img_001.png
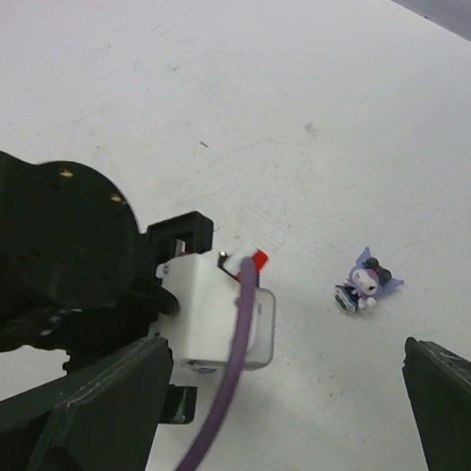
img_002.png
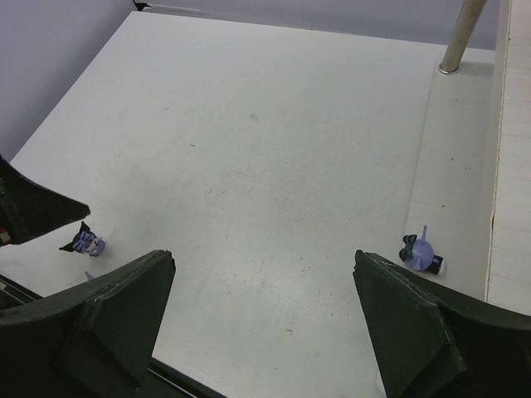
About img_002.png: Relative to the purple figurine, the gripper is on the left.
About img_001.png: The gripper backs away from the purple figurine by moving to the left.
